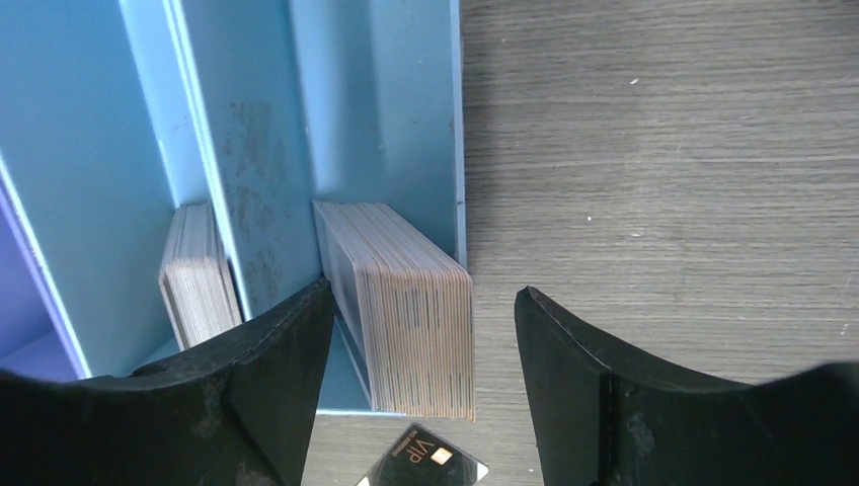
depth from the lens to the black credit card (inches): 10
